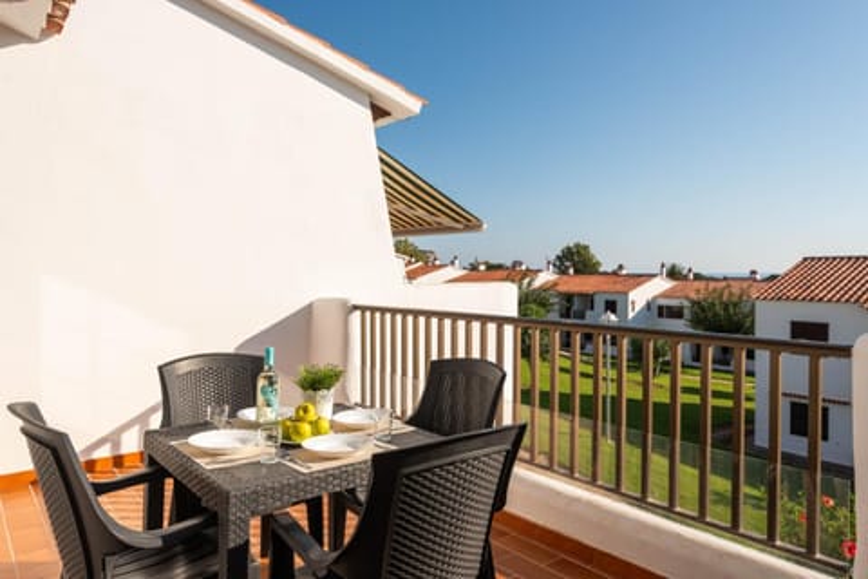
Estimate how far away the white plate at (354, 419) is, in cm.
256.8
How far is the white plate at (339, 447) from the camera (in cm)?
217.2
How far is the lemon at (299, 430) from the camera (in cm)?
225.2
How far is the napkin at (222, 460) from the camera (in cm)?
206.7
